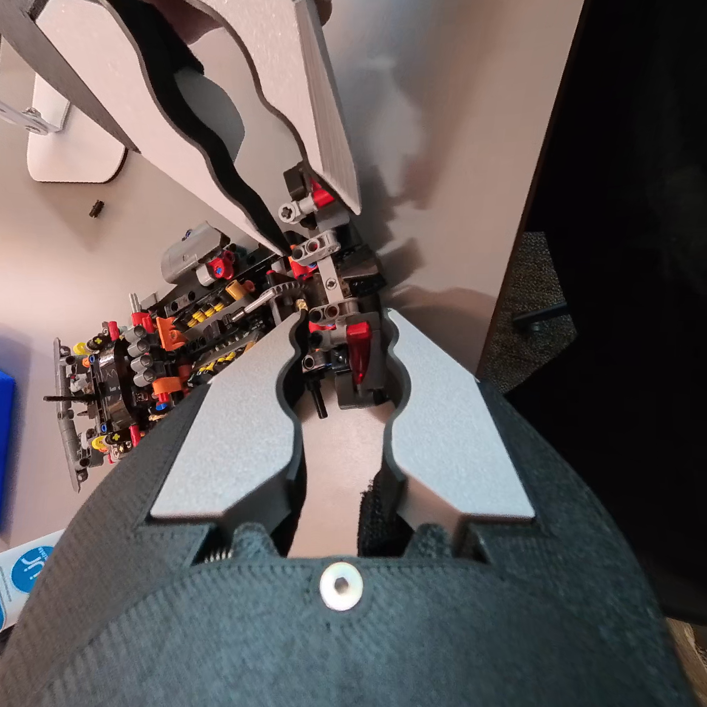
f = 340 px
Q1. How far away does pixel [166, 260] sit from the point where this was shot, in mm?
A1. about 186 millimetres

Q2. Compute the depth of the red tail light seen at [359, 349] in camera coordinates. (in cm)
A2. about 13.0 centimetres

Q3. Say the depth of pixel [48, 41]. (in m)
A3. about 0.104 metres

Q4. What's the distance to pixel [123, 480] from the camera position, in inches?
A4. about 2.6 inches

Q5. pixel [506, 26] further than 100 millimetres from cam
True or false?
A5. true

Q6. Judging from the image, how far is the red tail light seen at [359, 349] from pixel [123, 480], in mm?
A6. about 84 millimetres

